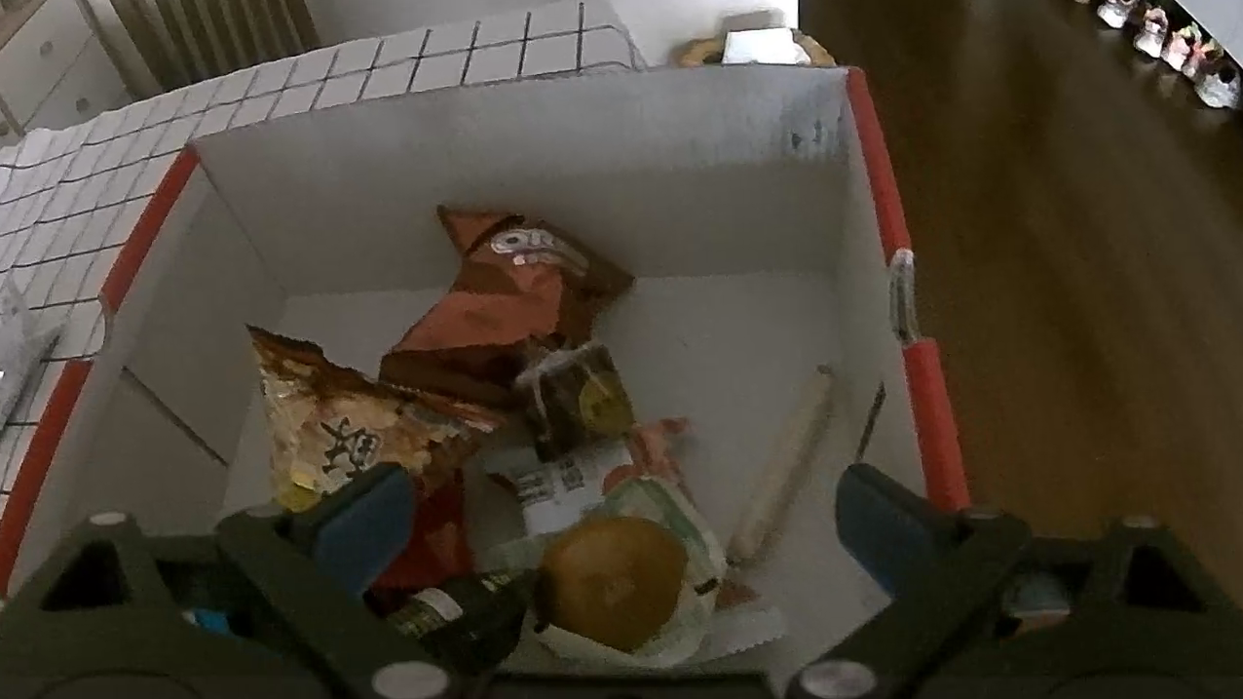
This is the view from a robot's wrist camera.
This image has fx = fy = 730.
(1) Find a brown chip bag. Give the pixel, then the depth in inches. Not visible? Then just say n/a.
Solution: (508, 293), 10.2 in
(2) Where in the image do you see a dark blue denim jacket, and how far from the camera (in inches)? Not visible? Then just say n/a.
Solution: n/a
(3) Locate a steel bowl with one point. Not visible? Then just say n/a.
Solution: n/a
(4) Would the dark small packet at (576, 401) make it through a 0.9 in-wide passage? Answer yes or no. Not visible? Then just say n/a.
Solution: No
